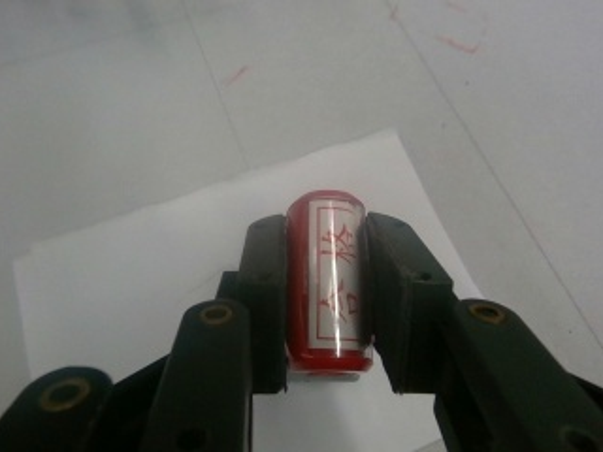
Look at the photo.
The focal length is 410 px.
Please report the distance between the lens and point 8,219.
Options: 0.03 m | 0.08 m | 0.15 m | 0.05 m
0.15 m
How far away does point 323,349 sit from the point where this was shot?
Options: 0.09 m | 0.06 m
0.09 m
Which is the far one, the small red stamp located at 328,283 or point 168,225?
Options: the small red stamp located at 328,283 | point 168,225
point 168,225
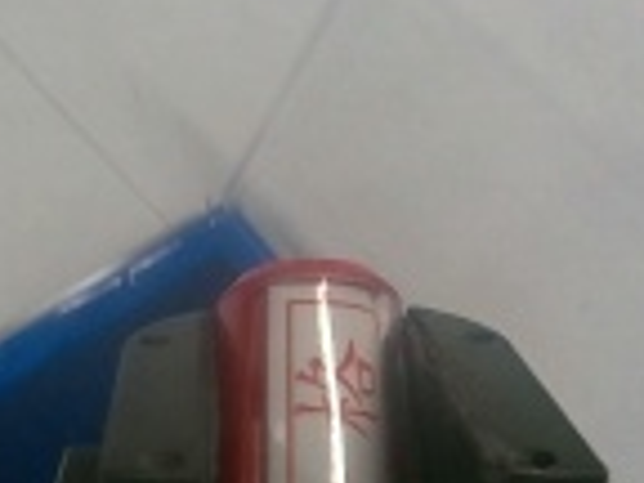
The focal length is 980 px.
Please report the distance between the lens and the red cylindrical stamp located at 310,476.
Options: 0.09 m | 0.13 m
0.09 m
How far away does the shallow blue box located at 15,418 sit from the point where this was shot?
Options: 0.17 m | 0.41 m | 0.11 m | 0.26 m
0.17 m
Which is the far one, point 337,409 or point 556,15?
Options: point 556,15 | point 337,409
point 556,15
